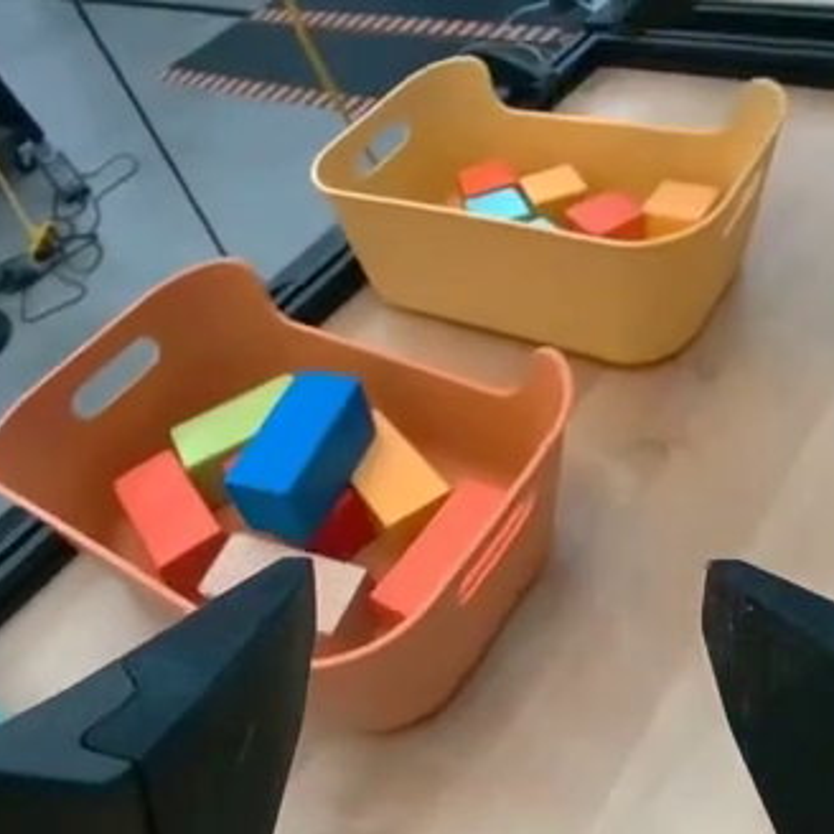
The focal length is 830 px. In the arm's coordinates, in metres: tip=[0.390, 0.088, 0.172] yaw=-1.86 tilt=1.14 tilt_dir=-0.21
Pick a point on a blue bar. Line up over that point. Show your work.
Blue bar: at (301, 456)
Where the gripper would land: below the image
Offset right in the image ≈ -0.078 m
Offset up in the image ≈ 0.150 m
Image right, in the arm's axes = (cos(yaw), sin(yaw)) = (cos(-1.86), sin(-1.86)) = (-0.285, -0.958)
Image up, in the arm's axes = (-sin(yaw), cos(yaw)) = (0.958, -0.285)
Move = offset right · image right + offset up · image up = -0.078 · (-0.285, -0.958) + 0.150 · (0.958, -0.285) = (0.166, 0.032) m
Target = tip + move = (0.390, 0.088) + (0.166, 0.032) = (0.556, 0.120) m
Length of the move = √(0.166² + 0.032²) = 0.169 m
Lined up before moving (within 0.02 m)? 0.169 ≥ 0.02, so no
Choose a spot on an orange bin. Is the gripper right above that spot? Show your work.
Orange bin: at (97, 405)
Where the gripper would land: below the image
Offset right in the image ≈ -0.176 m
Offset up in the image ≈ 0.203 m
Image right, in the arm's axes = (cos(yaw), sin(yaw)) = (cos(-1.86), sin(-1.86)) = (-0.285, -0.958)
Image up, in the arm's axes = (-sin(yaw), cos(yaw)) = (0.958, -0.285)
Move = offset right · image right + offset up · image up = -0.176 · (-0.285, -0.958) + 0.203 · (0.958, -0.285) = (0.245, 0.111) m
Target = tip + move = (0.390, 0.088) + (0.245, 0.111) = (0.635, 0.199) m
Length of the move = √(0.245² + 0.111²) = 0.269 m
Lined up (within 0.02 m)? 0.269 ≥ 0.02, so no
